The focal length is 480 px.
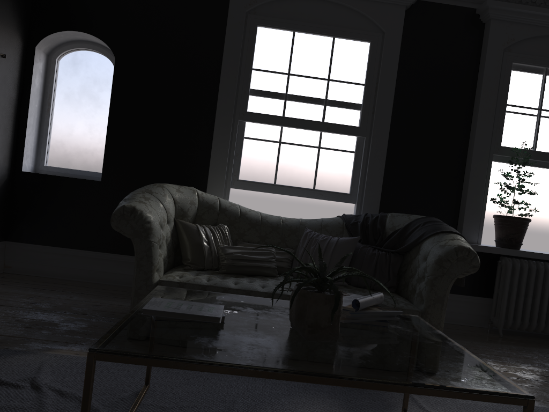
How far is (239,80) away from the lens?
197 inches

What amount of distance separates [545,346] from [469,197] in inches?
65.4

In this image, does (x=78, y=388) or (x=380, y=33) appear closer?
(x=78, y=388)

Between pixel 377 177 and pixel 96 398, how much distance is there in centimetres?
359

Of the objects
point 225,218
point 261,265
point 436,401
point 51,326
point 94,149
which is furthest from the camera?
point 94,149

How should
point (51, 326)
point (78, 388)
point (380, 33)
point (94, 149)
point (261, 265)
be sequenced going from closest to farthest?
point (78, 388) → point (51, 326) → point (261, 265) → point (380, 33) → point (94, 149)

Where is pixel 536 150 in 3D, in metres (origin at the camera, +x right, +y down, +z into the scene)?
(2.87, -0.71, 5.20)

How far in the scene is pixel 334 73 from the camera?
5.06 m

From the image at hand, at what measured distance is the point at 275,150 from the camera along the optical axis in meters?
5.11

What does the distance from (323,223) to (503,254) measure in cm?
201

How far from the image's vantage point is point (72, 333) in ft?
10.9

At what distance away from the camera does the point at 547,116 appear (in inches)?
204

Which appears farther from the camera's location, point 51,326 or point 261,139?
point 261,139

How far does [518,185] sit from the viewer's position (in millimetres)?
5124

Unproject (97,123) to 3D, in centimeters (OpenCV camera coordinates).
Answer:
(-200, -104, 537)

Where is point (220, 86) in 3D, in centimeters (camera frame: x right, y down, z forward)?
(-57, -135, 495)

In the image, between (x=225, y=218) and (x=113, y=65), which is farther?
(x=113, y=65)

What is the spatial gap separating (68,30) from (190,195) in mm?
2347

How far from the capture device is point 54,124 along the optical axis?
535 centimetres

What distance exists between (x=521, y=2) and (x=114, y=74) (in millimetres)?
4465

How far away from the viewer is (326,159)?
5.14 meters

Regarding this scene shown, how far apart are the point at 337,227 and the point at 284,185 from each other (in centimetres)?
87
